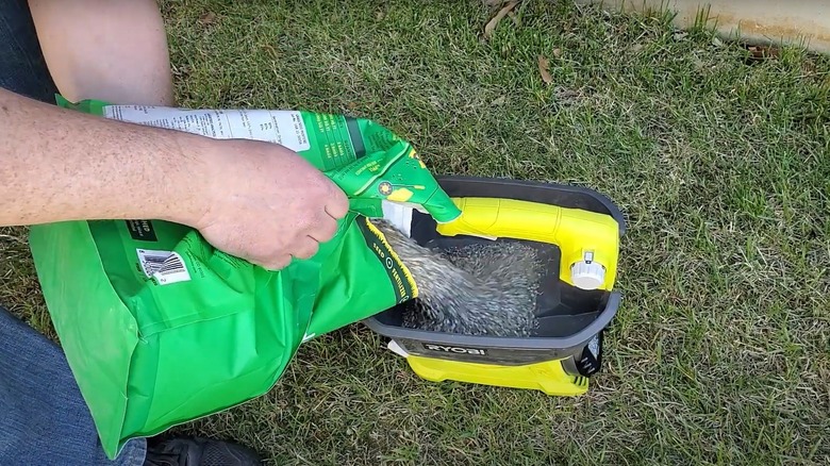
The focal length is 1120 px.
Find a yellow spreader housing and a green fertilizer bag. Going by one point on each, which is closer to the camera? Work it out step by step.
Yellow spreader housing: at (561, 296), depth ≈ 108.1 cm
Green fertilizer bag: at (215, 300), depth ≈ 85.8 cm
Depths: 85.8 < 108.1
Closer: green fertilizer bag
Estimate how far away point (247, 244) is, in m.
0.84
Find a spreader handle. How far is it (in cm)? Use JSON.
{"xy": [544, 228], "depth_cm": 102.6}
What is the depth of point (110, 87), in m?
0.97
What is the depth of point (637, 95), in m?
1.29
